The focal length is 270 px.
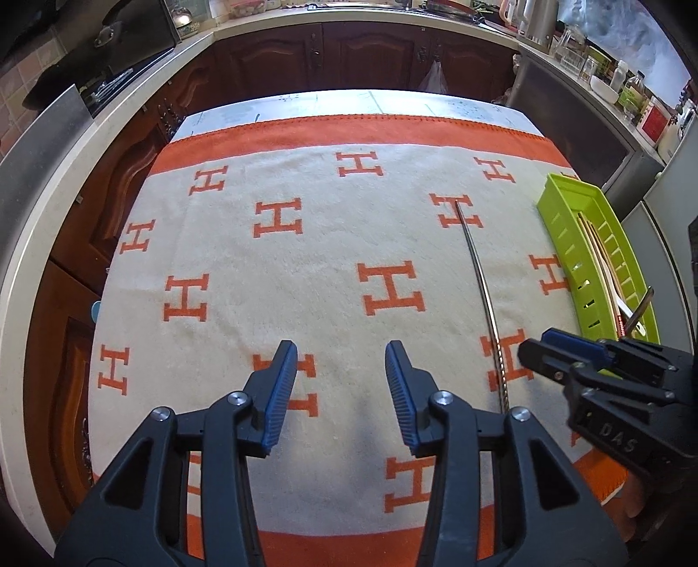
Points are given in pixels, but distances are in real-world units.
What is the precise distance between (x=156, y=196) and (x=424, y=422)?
0.36m

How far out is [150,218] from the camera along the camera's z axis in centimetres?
25.1

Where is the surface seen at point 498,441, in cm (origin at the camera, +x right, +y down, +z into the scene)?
(4.9, 5.2, 6.1)

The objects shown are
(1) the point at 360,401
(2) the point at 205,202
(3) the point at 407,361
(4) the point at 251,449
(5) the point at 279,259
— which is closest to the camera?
(4) the point at 251,449

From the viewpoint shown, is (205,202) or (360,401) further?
(205,202)

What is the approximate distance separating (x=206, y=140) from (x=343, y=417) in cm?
38.2

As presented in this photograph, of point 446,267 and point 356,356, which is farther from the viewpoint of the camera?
point 446,267

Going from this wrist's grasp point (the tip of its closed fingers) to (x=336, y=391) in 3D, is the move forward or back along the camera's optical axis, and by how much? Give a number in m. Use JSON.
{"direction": "forward", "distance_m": 0.042}

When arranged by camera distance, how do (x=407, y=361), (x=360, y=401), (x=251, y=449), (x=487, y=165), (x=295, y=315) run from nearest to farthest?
(x=251, y=449) → (x=407, y=361) → (x=360, y=401) → (x=295, y=315) → (x=487, y=165)

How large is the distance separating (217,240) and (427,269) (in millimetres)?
191

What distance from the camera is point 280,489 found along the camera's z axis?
0.14m

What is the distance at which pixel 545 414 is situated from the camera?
15.2cm

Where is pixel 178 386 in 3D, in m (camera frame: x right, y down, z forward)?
(-0.130, 0.089, 0.170)

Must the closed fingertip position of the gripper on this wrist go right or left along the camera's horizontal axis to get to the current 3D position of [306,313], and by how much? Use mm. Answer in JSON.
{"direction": "left", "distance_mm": 26}

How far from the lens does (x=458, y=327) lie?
7.58 inches

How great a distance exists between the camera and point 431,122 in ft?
1.07

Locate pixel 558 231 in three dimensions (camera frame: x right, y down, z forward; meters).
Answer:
(0.235, -0.046, 0.220)

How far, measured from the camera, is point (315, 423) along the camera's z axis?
0.16m

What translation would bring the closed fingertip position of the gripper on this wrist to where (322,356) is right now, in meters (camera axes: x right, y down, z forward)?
(-0.014, 0.024, 0.054)

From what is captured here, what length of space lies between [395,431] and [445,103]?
47.9 centimetres

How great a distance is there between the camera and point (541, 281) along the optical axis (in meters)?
0.21

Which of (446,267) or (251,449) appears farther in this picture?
(446,267)

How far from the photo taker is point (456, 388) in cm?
17.0

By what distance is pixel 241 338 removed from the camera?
19.0 cm

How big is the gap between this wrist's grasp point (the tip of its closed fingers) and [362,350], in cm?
6.2

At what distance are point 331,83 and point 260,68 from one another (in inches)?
9.98

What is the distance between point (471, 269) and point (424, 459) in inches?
6.28
